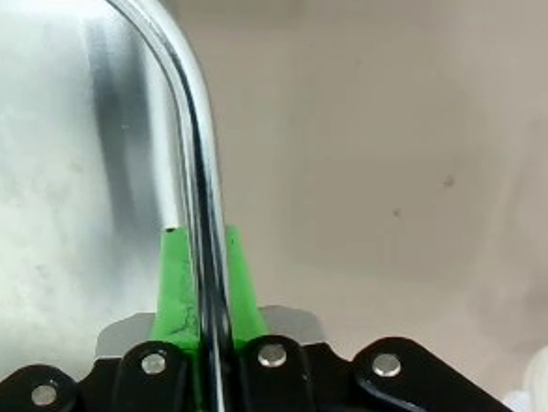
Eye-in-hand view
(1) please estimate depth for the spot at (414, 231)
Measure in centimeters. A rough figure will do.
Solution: 30 cm.
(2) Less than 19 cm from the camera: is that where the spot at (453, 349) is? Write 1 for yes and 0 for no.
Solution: 0
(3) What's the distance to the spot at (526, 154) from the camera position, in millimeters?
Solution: 282 mm.
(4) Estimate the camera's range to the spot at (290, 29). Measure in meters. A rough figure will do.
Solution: 0.25 m.
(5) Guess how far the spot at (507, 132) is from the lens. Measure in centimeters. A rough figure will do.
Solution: 28 cm.
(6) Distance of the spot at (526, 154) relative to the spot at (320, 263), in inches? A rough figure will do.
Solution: 4 in.
